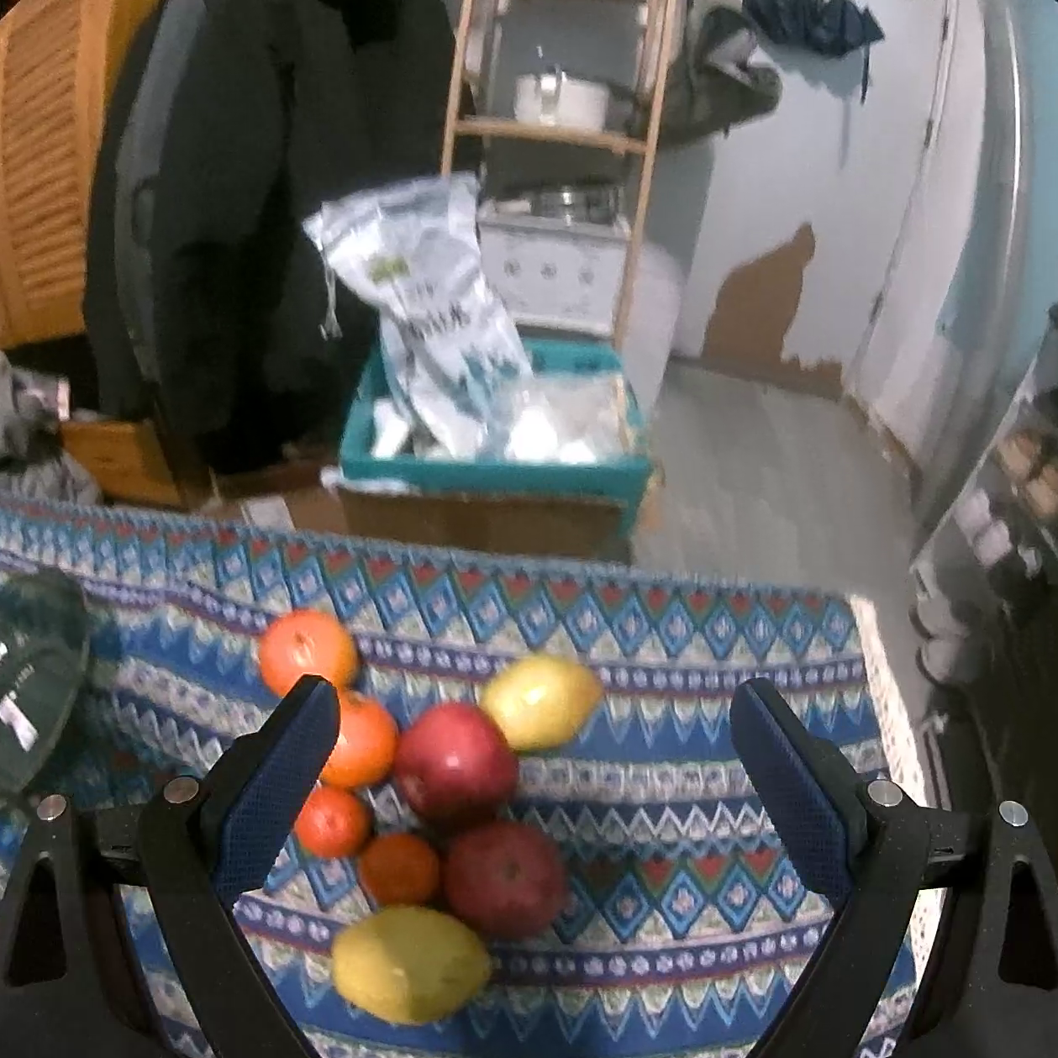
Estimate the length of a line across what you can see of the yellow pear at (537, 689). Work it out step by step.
Real size: about 5.8 cm
Opposite edges: (516, 661), (573, 736)
Size in the image = sqrt((573 - 516)^2 + (736 - 661)^2) = 94 px
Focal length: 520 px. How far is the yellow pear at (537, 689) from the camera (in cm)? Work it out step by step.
Distance = focal length * real size / size in the image = 520 * 5.8 / 94 = 32.1 cm
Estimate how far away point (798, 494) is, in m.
1.190
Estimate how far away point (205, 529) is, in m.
0.393
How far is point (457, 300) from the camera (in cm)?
60.9
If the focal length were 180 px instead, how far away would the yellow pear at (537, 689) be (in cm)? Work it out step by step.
Distance = focal length * real size / size in the image = 180 * 5.8 / 94 = 11.1 cm
